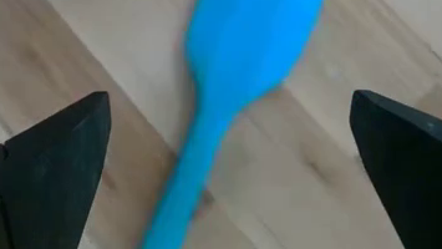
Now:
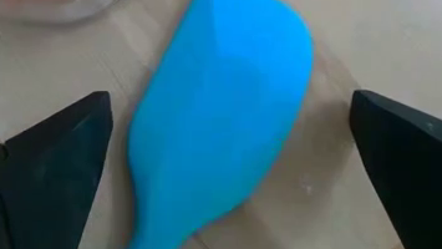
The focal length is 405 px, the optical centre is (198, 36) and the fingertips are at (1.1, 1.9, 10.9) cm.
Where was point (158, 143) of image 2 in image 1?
[211, 43]
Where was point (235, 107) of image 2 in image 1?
[270, 12]
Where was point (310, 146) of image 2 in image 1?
[334, 41]
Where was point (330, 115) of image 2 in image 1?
[350, 18]
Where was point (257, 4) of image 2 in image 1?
out of view
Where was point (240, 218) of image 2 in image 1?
[279, 97]
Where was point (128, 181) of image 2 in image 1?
[189, 72]
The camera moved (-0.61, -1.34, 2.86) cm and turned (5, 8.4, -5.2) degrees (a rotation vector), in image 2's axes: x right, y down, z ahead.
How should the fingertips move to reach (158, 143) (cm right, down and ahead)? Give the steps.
Match in image 1: (211, 43)
Lens distortion: small
Corrected for the turn = (211, 43) rotated by (-5, -8.4, 5.2) degrees = (149, 77)
Parallax in y = 77 - 143 = -66 px
Pixels from centre = 77 - 36 = 41 px
Depth = (focal length * move down - pixels from centre * move ahead) / parallax = (405 * (-1.34) - 41 * 2.86) / (-66) = (-542.7 - 117.26) / (-66) = -659.96 / (-66) = 10.0 cm
Right of the camera = (x - centre x) * depth / focal length = (158 - 198) * 10.0 / 405 = -1.0 cm
Down from the camera = (y - centre y) * depth / focal length = (143 - 36) * 10.0 / 405 = 2.6 cm
From the fingertips = (right, down, depth) - fingertips = (-1.0, 2.6, 10.0) - (1.1, 1.9, 10.9) = (-2.1, 0.7, -0.9) cm
Is that point where the fingertips would close? maybe
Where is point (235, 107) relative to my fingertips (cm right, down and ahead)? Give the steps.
Match in image 1: (270, 12)
Lens distortion: small
Corrected for the turn = (270, 12) rotated by (-5, -8.4, 5.2) degrees = (210, 51)
Parallax in y = 51 - 107 = -56 px
Pixels from centre = 51 - 36 = 15 px
Depth = (focal length * move down - pixels from centre * move ahead) / parallax = (405 * (-1.34) - 15 * 2.86) / (-56) = (-542.7 - 42.9) / (-56) = -585.6 / (-56) = 10.5 cm
Right of the camera = (x - centre x) * depth / focal length = (235 - 198) * 10.5 / 405 = 1.0 cm
Down from the camera = (y - centre y) * depth / focal length = (107 - 36) * 10.5 / 405 = 1.8 cm
From the fingertips = (right, down, depth) - fingertips = (1.0, 1.8, 10.5) - (1.1, 1.9, 10.9) = (-0.1, -0.1, -0.4) cm
Is that point where the fingertips would close? yes
